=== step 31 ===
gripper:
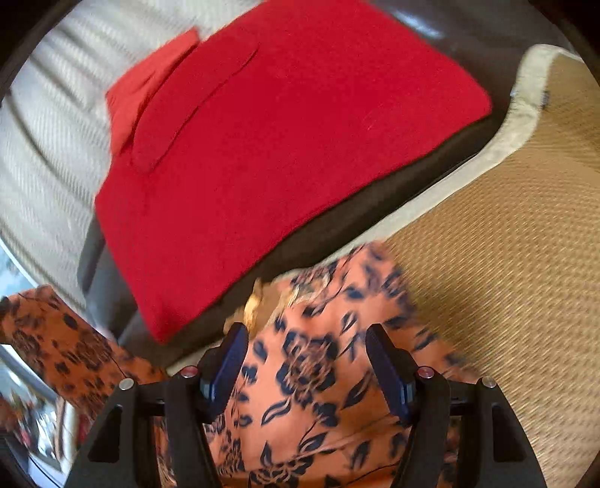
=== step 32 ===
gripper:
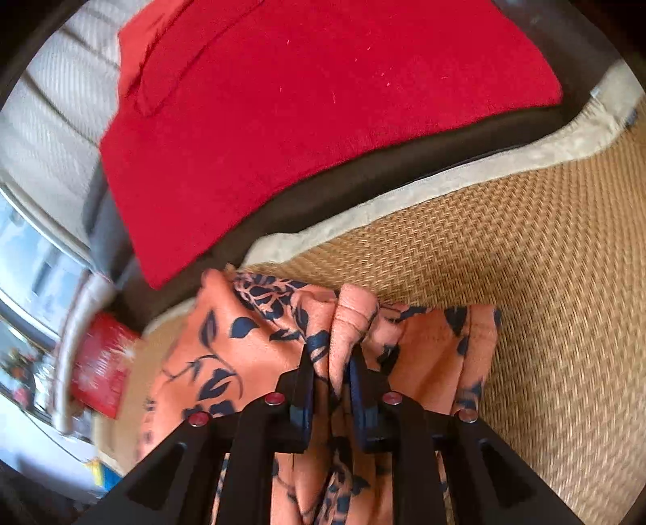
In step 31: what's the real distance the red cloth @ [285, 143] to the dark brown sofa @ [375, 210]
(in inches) 6.6 inches.
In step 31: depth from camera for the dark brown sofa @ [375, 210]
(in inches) 12.4 inches.
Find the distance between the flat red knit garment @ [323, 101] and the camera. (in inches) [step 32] 9.4 inches.
